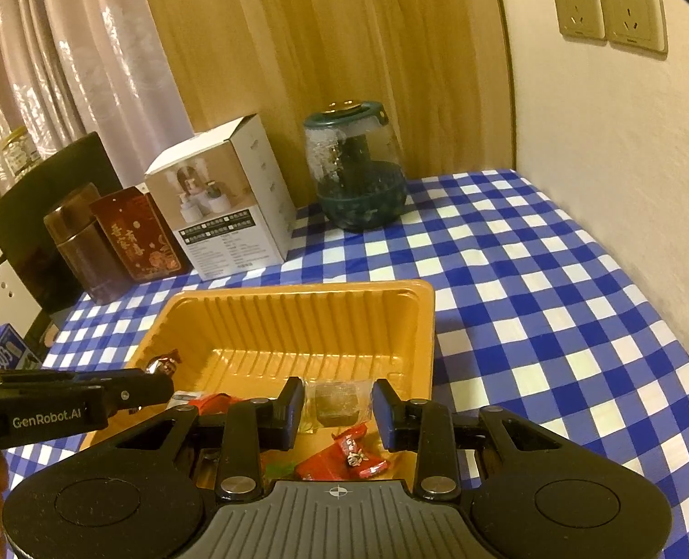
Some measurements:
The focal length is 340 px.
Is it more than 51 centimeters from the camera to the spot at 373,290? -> No.
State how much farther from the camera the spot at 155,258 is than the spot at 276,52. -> I'd say 7.6 centimeters.
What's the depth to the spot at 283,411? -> 9.7 centimeters or so.
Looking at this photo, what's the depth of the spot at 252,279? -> 43.7 centimeters, roughly.
